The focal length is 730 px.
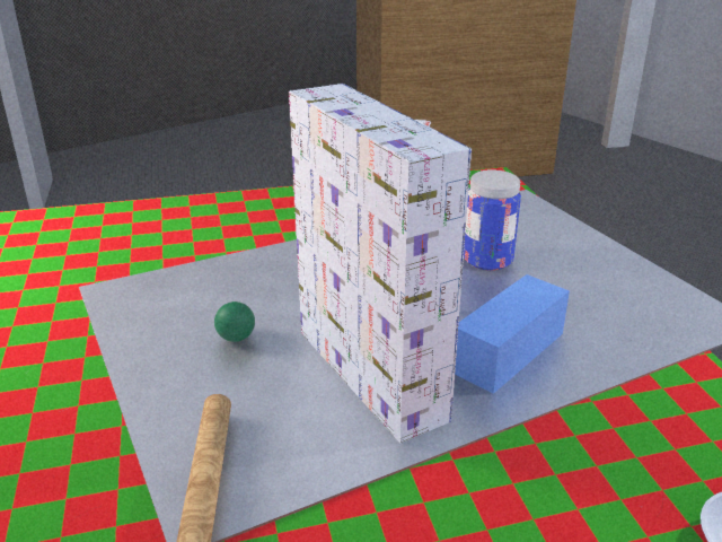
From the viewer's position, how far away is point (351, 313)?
0.680 metres

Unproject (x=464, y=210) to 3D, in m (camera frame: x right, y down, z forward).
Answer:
(0.081, -0.047, 0.574)

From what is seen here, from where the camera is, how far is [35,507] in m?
0.605

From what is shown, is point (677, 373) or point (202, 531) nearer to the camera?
point (202, 531)

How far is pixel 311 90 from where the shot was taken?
26.74 inches

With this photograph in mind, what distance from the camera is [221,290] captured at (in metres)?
0.892

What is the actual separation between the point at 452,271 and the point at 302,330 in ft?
0.843

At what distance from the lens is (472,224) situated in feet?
2.987

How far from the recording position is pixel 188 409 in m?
0.703

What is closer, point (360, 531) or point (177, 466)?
point (360, 531)

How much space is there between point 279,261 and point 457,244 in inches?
16.21

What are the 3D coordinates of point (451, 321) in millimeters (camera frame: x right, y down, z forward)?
(77, 43, 622)

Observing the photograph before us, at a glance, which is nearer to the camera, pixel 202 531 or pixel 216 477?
pixel 202 531

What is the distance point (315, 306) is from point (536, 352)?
237mm

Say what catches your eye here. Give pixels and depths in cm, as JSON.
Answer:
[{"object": "ball", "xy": [234, 321], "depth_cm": 77.3}, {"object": "block", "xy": [509, 332], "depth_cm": 71.2}, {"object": "jar", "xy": [492, 219], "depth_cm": 89.1}]

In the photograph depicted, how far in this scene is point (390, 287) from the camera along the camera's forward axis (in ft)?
1.963

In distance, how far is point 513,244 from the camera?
924 mm

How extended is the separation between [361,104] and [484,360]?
0.886 ft
